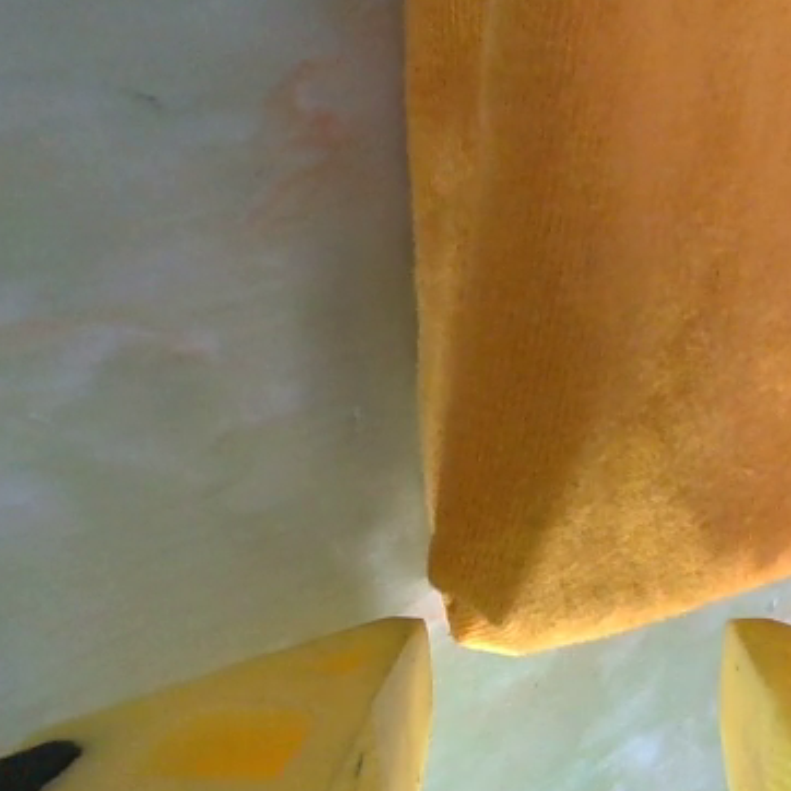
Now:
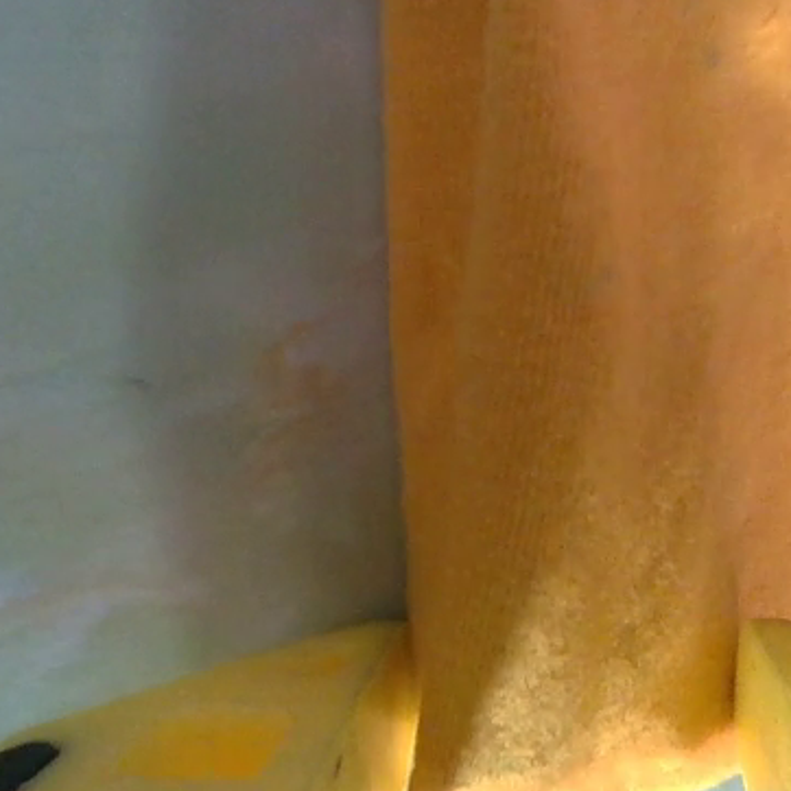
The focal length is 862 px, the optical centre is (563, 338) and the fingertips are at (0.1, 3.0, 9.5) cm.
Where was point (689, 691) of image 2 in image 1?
[716, 488]
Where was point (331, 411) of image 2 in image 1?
[343, 162]
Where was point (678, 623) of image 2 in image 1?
[709, 403]
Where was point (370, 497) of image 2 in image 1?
[381, 266]
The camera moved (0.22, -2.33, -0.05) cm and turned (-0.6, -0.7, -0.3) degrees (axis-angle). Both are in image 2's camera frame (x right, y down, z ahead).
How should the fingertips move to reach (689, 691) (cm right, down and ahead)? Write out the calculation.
Match in image 1: (716, 488)
Lens distortion: small
With the camera's turn undone = (716, 488) rotated by (0.6, 0.7, 0.3) degrees = (726, 480)
Shift in y = 480 - 691 = -211 px
Pixels from centre = 480 - 338 = 142 px
Depth = (focal length * move down - pixels from centre * move ahead) / shift = (862 * (-2.33) - 142 * (-0.05)) / (-211) = (-2008.46 - (-7.1)) / (-211) = -2001.36 / (-211) = 9.5 cm
Right of the camera = (x - centre x) * depth / focal length = (689 - 563) * 9.5 / 862 = 1.4 cm
Down from the camera = (y - centre y) * depth / focal length = (691 - 338) * 9.5 / 862 = 3.9 cm
From the fingertips = (right, down, depth) - fingertips = (1.4, 3.9, 9.5) - (0.1, 3.0, 9.5) = (1.3, 0.9, 0.0) cm
Between the fingers? yes
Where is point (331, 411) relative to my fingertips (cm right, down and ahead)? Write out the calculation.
Match in image 1: (343, 162)
Lens distortion: small
With the camera's turn undone = (343, 162) rotated by (0.6, 0.7, 0.3) degrees = (355, 152)
Shift in y = 152 - 411 = -259 px
Pixels from centre = 152 - 338 = -186 px
Depth = (focal length * move down - pixels from centre * move ahead) / shift = (862 * (-2.33) - (-186) * (-0.05)) / (-259) = (-2008.46 - 9.3) / (-259) = -2017.76 / (-259) = 7.8 cm
Right of the camera = (x - centre x) * depth / focal length = (331 - 563) * 7.8 / 862 = -2.1 cm
Down from the camera = (y - centre y) * depth / focal length = (411 - 338) * 7.8 / 862 = 0.7 cm
From the fingertips = (right, down, depth) - fingertips = (-2.1, 0.7, 7.8) - (0.1, 3.0, 9.5) = (-2.2, -2.3, -1.7) cm
Between the fingers? no
